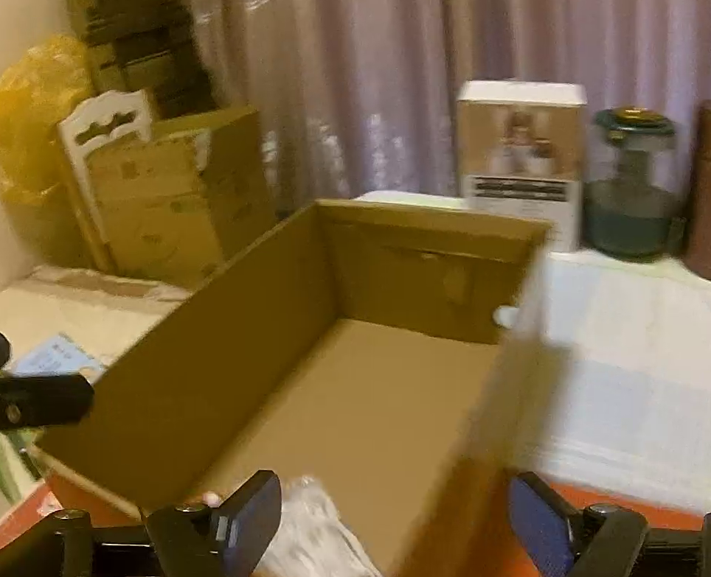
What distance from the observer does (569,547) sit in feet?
0.283

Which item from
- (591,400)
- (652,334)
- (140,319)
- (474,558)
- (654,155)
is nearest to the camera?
(474,558)

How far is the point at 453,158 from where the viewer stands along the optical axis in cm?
161.9

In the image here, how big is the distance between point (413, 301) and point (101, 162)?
1.085 meters

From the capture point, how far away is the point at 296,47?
1665mm

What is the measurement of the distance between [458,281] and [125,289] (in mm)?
1069

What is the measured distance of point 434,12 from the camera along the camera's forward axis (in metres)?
1.402

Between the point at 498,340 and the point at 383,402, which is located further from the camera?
the point at 498,340

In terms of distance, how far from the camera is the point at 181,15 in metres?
1.809

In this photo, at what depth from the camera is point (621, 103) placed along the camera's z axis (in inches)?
50.41

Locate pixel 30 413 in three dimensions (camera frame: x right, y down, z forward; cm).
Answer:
(-10.6, 3.7, 15.4)

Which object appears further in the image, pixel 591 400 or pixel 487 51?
pixel 487 51

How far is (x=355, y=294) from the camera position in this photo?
0.530 meters

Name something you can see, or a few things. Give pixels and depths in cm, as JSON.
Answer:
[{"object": "open cardboard box", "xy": [220, 370], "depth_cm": 40.7}]

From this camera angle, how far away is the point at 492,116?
1.846ft

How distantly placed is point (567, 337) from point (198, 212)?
3.046 ft

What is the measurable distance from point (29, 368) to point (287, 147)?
126.4cm

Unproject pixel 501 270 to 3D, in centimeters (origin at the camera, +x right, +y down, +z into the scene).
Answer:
(11.7, -1.5, 43.8)
